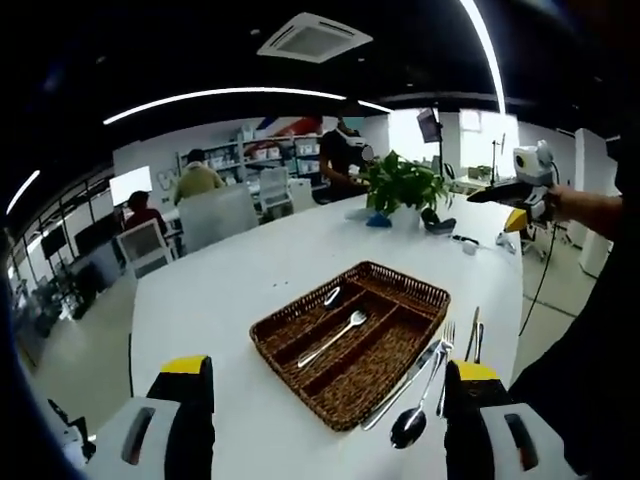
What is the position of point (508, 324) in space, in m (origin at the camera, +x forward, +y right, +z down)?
(0.348, 0.406, 0.147)

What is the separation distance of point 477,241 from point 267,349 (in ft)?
2.676

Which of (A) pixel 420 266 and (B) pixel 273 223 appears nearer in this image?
(A) pixel 420 266

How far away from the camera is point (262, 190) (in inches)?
101.34

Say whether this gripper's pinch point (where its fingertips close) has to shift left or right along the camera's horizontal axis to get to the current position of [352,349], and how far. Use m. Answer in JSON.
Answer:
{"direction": "right", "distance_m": 0.035}

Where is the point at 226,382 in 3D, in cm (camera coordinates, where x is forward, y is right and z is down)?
(30.5, -19.5, 22.3)

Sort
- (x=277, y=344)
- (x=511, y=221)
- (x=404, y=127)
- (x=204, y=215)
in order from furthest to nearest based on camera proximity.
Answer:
(x=404, y=127)
(x=204, y=215)
(x=277, y=344)
(x=511, y=221)

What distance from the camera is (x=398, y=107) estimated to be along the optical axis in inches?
185.37

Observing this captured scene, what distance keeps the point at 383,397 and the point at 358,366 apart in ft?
0.252

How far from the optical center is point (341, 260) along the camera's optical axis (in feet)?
2.244

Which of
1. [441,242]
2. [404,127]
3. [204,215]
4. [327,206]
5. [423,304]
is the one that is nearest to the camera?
[423,304]

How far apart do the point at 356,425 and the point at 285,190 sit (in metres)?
2.959

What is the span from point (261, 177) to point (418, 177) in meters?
2.317

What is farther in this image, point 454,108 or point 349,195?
point 454,108

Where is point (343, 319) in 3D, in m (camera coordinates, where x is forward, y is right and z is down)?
(0.427, 0.022, 0.121)

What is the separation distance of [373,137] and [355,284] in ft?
22.095

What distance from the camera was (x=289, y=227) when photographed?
1.025 m

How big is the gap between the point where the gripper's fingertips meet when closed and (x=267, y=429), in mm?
249

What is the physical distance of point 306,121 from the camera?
17.176 ft

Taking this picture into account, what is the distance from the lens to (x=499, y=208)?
121.9cm

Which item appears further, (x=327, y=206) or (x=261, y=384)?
(x=327, y=206)

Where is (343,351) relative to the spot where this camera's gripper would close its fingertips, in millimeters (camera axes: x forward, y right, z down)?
(238, 22, 115)

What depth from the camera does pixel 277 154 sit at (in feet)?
16.322

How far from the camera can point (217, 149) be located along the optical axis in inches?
163.15

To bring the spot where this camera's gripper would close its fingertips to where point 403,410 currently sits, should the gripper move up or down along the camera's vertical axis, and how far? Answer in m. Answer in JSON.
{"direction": "down", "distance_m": 0.176}

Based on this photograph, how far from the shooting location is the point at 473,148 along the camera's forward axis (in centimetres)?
386.5

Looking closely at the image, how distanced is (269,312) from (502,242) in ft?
2.989
